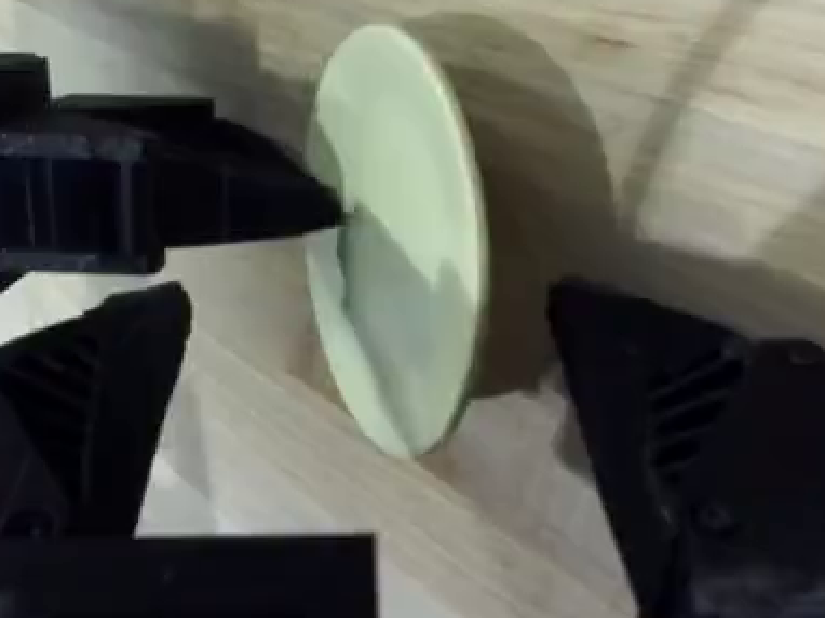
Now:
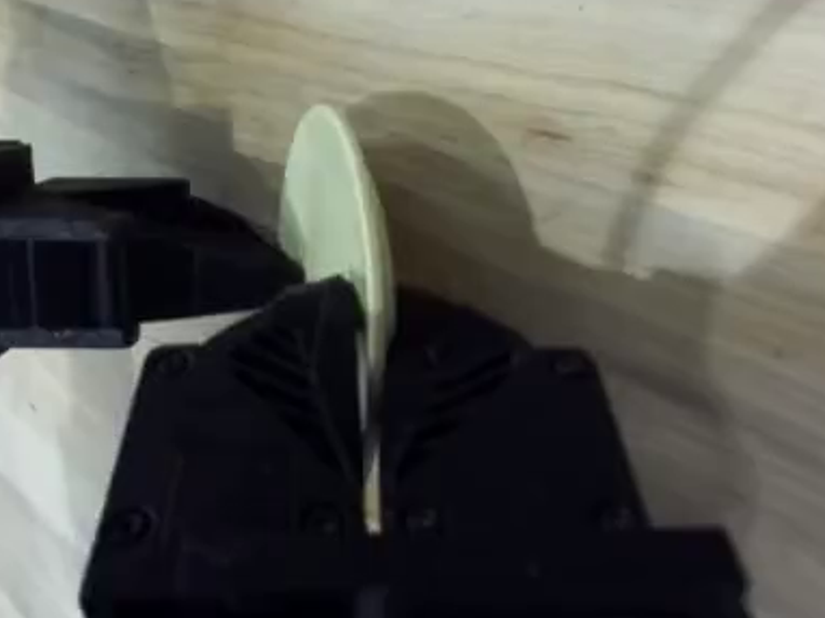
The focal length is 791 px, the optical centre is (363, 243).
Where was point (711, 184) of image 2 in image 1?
[797, 98]
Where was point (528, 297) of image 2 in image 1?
[578, 222]
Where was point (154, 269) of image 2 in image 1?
[174, 186]
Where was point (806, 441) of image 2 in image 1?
out of view
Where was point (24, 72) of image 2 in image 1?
out of view
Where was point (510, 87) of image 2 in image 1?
out of view
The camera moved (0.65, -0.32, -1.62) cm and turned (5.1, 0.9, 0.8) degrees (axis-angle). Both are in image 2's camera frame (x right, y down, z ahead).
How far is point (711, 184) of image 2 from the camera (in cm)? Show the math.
In image 1: (797, 98)
Lens distortion: small
Without the rotation = (797, 98) rotated by (-5.1, -0.9, -0.8) degrees = (774, 165)
Shift in x = 774 - 711 = 63 px
Pixels from centre = 774 - 363 = 411 px
Depth = (focal length × move right - pixels from centre × move ahead) / shift = (791 × 0.65 - 411 × (-1.62)) / 63 = (514.15 - (-665.82)) / 63 = 1179.97 / 63 = 18.7 cm
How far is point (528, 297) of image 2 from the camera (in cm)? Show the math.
In image 1: (578, 222)
Lens distortion: small
Without the rotation = (578, 222) rotated by (-5.1, -0.9, -0.8) degrees = (565, 290)
Shift in x = 565 - 528 = 37 px
Pixels from centre = 565 - 363 = 202 px
Depth = (focal length × move right - pixels from centre × move ahead) / shift = (791 × 0.65 - 202 × (-1.62)) / 37 = (514.15 - (-327.24)) / 37 = 841.39 / 37 = 22.7 cm
